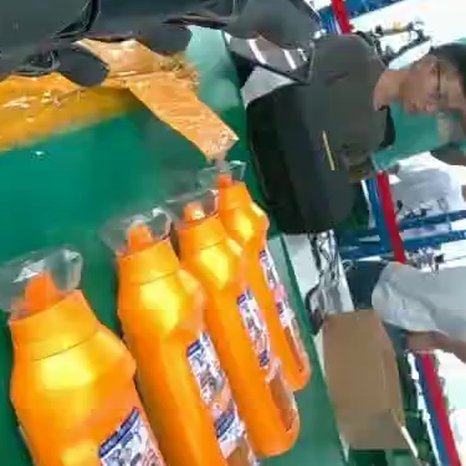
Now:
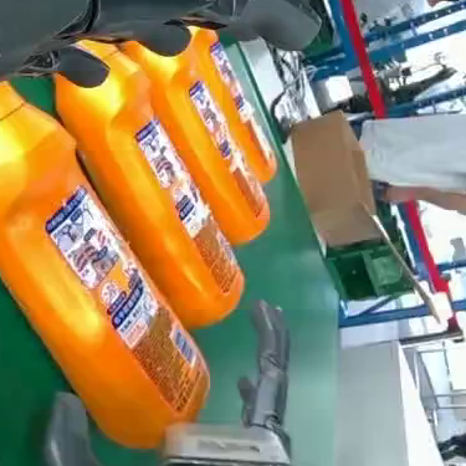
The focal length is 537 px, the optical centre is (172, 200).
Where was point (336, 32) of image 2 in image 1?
[371, 215]
